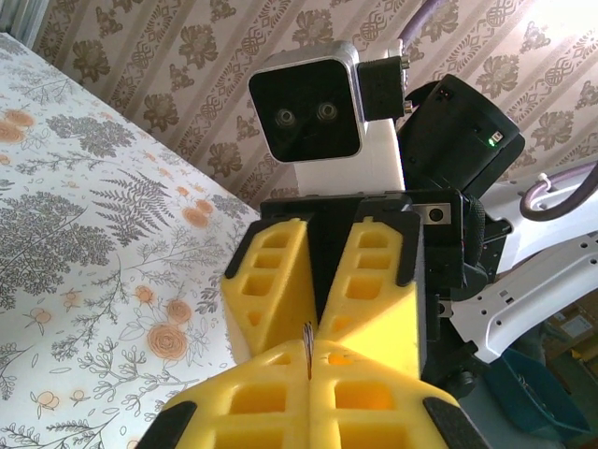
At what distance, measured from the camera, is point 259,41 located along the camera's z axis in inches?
23.53

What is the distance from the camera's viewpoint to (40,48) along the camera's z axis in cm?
63.1

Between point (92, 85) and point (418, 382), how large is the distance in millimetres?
761

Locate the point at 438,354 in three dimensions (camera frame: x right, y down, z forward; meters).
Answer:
(0.157, 0.149, 0.417)

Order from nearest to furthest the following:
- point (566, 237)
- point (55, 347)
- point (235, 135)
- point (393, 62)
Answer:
1. point (393, 62)
2. point (55, 347)
3. point (566, 237)
4. point (235, 135)

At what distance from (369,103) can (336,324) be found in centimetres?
9.0

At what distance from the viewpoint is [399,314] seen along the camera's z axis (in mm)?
104

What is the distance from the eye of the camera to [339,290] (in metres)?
0.112

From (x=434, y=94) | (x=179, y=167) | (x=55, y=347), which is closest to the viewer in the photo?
(x=434, y=94)

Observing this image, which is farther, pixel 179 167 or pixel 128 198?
pixel 179 167

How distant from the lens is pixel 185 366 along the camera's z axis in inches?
13.29

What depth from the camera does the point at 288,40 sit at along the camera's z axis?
1.949ft

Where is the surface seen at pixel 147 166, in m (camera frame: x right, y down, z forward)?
(-0.231, -0.086, 0.540)

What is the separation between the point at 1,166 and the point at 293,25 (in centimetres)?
44.9

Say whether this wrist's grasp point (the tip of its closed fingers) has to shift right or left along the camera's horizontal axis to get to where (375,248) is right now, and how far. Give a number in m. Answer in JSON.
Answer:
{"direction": "right", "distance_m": 0.023}

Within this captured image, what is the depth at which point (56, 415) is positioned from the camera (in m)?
0.247

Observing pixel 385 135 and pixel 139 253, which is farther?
pixel 139 253

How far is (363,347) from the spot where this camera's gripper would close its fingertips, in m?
0.015

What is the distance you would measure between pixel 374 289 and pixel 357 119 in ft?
0.235

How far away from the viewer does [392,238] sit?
0.128 metres

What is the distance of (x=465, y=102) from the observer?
0.657 ft

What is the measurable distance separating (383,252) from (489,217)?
0.628 ft

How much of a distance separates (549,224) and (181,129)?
59.7 centimetres

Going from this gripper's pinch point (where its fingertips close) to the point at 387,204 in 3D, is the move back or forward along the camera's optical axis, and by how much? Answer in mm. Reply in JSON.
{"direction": "forward", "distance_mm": 53}

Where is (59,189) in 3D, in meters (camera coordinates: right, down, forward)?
(-0.267, -0.039, 0.396)

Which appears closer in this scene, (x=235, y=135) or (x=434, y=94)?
(x=434, y=94)

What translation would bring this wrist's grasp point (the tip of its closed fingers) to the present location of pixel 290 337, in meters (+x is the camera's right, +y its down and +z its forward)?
(-0.006, 0.004, 0.031)
